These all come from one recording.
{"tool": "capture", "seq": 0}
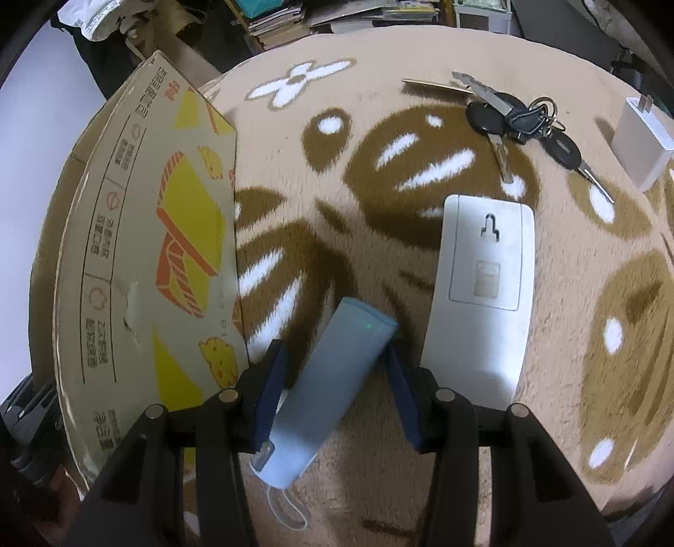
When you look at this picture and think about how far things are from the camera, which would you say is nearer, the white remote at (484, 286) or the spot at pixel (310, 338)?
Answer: white remote at (484, 286)
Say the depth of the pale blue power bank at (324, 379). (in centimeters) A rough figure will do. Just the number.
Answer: 11
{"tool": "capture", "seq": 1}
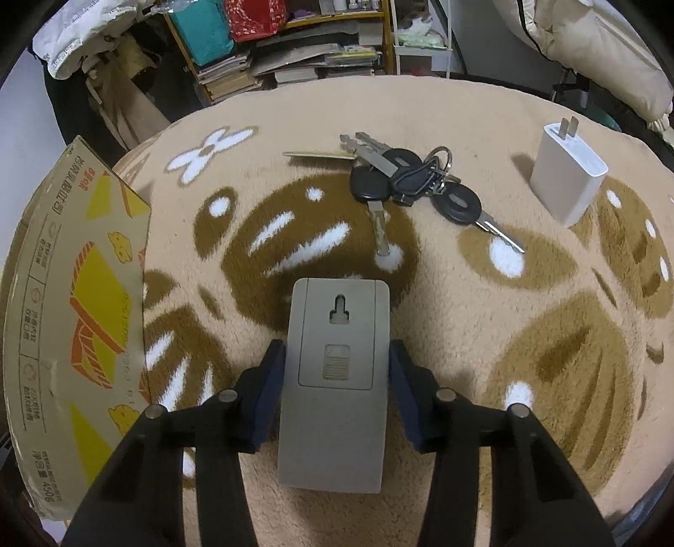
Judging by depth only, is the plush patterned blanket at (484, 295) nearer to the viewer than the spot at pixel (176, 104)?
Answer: yes
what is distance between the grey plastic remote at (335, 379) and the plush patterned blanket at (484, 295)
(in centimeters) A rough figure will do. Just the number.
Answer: 9
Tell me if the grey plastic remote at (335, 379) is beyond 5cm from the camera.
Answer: yes
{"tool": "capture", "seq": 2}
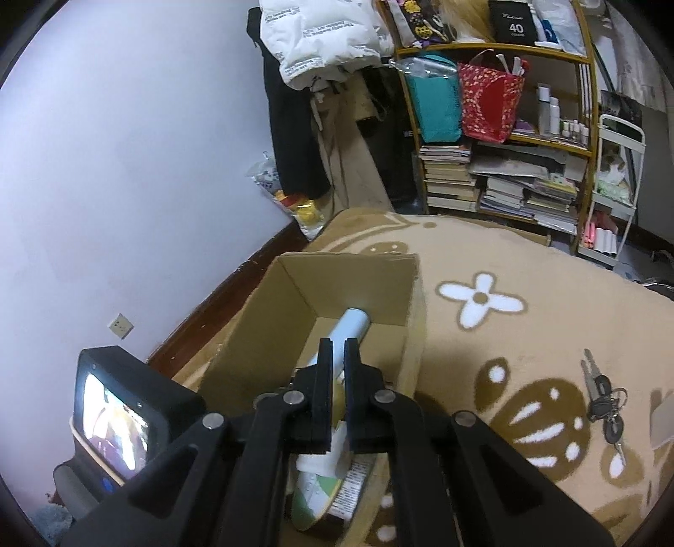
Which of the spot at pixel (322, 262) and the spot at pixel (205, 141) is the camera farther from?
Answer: spot at pixel (205, 141)
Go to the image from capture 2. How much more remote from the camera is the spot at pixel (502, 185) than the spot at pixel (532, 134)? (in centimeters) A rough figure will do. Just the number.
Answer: 18
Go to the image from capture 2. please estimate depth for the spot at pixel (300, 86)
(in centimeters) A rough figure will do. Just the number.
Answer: 60
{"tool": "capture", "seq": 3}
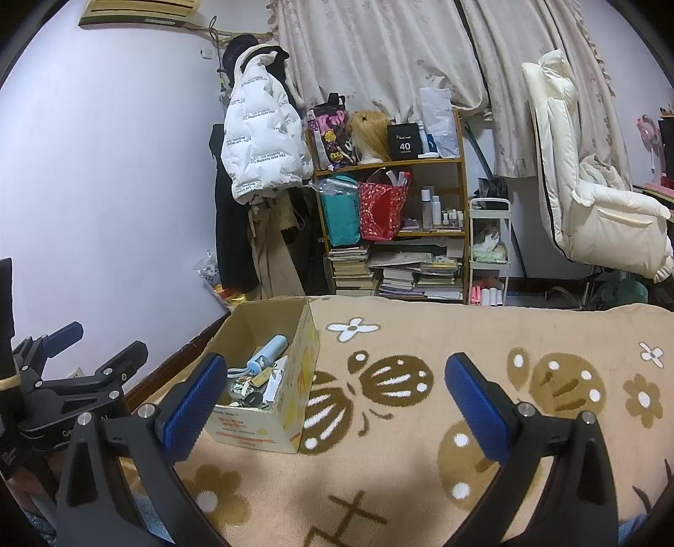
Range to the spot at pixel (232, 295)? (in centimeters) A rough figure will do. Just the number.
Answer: 125
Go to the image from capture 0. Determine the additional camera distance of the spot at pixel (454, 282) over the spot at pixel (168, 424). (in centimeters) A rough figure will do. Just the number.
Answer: 5
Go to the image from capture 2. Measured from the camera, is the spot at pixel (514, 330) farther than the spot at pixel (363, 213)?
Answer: no
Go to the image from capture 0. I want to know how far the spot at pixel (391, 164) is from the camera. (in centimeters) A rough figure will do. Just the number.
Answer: 14
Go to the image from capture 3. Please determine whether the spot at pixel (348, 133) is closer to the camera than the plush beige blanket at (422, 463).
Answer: no
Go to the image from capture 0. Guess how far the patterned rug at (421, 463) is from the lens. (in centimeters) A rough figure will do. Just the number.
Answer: 10
